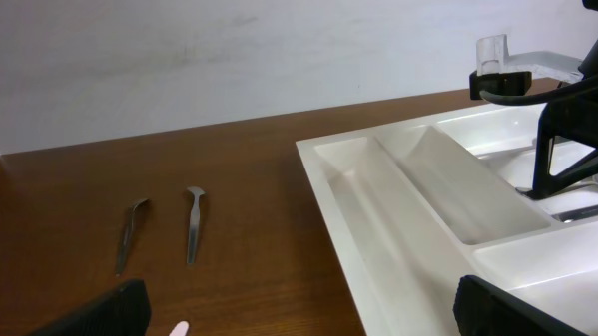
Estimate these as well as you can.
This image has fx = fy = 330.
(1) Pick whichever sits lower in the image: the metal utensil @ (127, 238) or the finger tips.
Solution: the finger tips
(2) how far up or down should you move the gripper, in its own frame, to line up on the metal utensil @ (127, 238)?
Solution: down by 15.2 centimeters
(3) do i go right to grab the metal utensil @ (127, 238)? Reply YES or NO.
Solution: NO
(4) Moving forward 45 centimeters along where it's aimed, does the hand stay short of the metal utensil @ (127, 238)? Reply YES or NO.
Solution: NO
